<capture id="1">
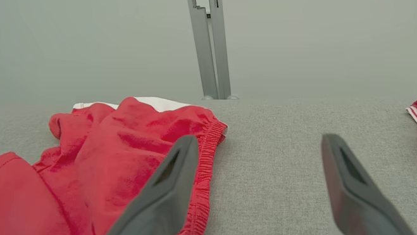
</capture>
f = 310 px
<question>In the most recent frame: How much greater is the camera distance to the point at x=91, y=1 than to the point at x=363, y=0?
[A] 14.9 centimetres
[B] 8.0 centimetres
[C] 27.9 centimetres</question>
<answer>[A]</answer>
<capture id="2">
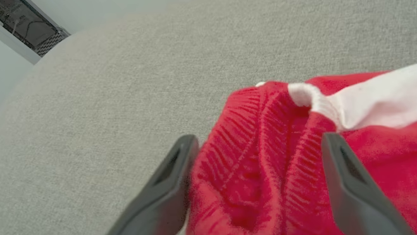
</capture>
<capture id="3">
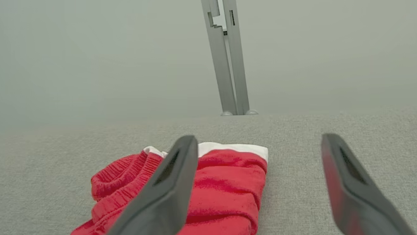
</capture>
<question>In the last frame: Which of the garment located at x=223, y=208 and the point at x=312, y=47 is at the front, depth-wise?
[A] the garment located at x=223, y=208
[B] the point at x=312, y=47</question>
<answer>[A]</answer>
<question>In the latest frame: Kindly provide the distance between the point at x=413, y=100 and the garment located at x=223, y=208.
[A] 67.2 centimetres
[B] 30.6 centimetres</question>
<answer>[A]</answer>
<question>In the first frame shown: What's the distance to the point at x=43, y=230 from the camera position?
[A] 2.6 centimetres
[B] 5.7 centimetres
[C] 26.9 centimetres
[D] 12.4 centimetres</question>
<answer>[C]</answer>
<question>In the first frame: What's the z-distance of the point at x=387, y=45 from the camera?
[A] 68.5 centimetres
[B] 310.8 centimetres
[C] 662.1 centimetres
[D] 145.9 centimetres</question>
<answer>[A]</answer>
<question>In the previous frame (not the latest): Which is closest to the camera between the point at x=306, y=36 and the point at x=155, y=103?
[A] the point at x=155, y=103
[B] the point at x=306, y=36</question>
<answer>[B]</answer>
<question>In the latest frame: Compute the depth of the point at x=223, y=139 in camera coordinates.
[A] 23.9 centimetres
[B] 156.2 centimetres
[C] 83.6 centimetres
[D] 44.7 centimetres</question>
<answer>[D]</answer>
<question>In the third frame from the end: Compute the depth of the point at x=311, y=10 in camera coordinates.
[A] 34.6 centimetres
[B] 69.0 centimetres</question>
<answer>[B]</answer>
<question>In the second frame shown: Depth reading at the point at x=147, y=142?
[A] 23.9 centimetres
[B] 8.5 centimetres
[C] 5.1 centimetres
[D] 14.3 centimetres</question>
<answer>[A]</answer>
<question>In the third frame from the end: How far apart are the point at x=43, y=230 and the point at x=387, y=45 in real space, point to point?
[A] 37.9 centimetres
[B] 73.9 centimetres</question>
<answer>[B]</answer>
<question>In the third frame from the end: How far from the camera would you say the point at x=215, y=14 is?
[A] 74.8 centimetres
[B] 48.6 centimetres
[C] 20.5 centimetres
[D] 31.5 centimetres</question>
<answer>[A]</answer>
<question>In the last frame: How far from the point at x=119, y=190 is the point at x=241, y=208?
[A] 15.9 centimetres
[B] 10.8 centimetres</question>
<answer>[B]</answer>
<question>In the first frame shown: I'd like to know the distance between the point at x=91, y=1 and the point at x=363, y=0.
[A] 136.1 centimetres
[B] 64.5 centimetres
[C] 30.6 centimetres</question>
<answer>[B]</answer>
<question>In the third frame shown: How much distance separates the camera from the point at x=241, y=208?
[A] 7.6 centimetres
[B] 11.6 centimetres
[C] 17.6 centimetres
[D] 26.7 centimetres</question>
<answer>[D]</answer>
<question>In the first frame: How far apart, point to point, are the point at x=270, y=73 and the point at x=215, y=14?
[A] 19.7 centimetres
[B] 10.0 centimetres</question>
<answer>[A]</answer>
